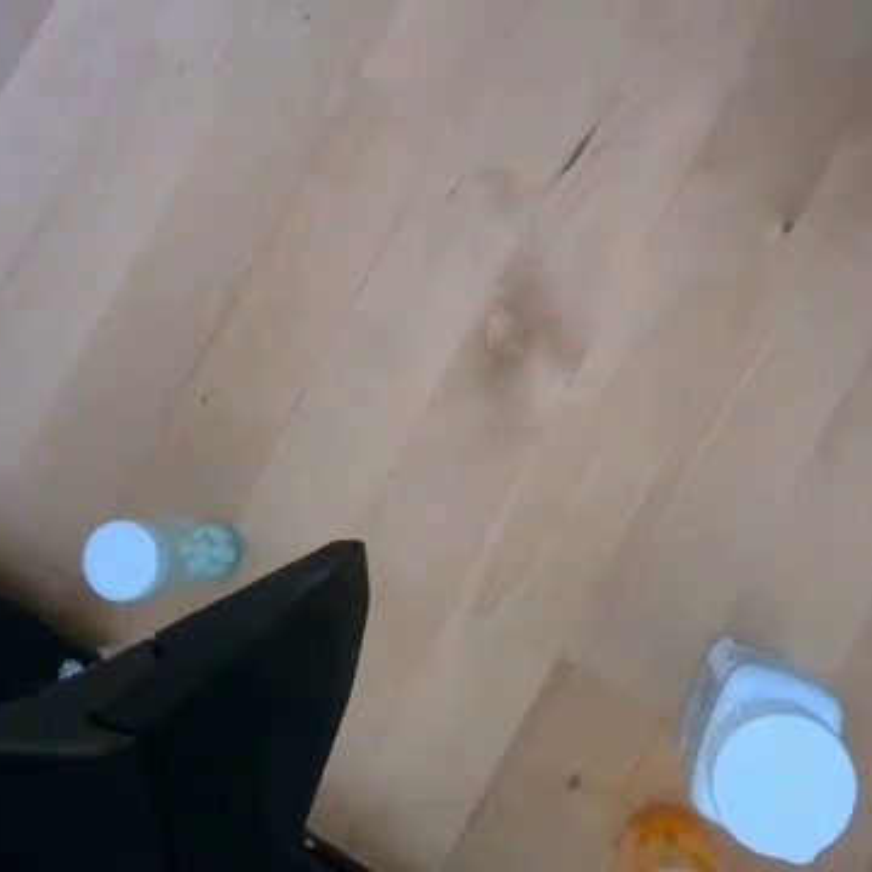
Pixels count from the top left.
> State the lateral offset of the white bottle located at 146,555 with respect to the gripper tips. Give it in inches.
Best guess: 5.6 inches to the left.
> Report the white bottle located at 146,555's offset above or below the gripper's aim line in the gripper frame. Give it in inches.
You'd move 2.6 inches down.
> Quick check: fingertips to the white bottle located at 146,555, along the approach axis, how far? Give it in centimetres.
Roughly 13.1 centimetres.
